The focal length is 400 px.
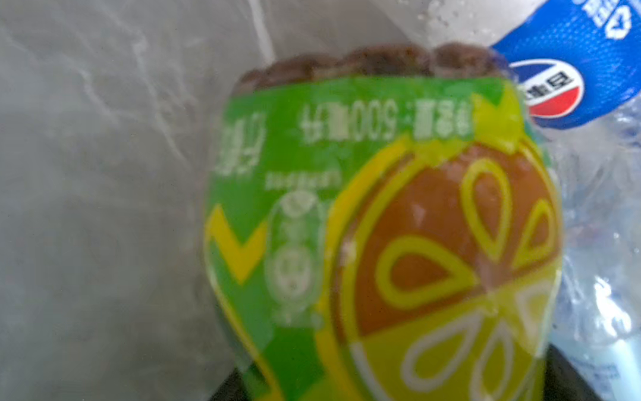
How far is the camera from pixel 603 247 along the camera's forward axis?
0.273 ft

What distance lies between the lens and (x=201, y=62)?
10.4 centimetres

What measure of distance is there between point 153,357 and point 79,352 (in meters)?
0.014

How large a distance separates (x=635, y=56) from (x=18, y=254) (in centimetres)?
13.9

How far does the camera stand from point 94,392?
0.106m

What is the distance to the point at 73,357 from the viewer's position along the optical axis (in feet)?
0.341

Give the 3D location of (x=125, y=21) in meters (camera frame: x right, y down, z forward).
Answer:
(-0.043, -0.039, 0.098)

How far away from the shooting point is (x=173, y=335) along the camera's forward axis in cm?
10.9

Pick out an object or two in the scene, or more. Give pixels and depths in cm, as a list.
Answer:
- Pepsi-label bottle (594, 37): 7.3 cm

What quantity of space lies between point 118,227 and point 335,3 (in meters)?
0.076

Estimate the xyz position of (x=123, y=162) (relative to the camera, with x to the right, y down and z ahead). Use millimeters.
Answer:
(-43, -9, 102)

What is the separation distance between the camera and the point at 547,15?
0.071 metres

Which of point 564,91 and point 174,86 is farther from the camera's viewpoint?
point 174,86

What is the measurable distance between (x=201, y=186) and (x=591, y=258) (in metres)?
0.094

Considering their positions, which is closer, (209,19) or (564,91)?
(564,91)

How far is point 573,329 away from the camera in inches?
3.28

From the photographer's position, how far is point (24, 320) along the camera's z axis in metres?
0.101
